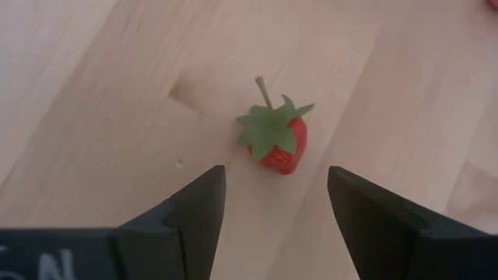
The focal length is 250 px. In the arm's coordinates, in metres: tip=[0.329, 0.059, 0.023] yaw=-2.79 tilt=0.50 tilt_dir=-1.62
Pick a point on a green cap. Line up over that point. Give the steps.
Green cap: at (278, 141)
Spot straight below the gripper: (254, 178)
Gap right in the image ~ 0.004 m
Gap up in the image ~ 0.019 m
Image right, in the arm's axes = (cos(yaw), sin(yaw)) = (cos(-2.79), sin(-2.79)) = (-0.939, -0.344)
Image up, in the arm's axes = (-sin(yaw), cos(yaw)) = (0.344, -0.939)
Move = gap right * image right + gap up * image up = 0.004 * (-0.939, -0.344) + 0.019 * (0.344, -0.939) = (0.003, -0.019) m
New position = tip + move = (0.329, 0.059) + (0.003, -0.019) = (0.332, 0.040) m
Distance to move = sqrt(0.003**2 + (-0.019)**2) = 0.019 m
Lined up already (within 0.02 m)? 0.019 < 0.02, so yes
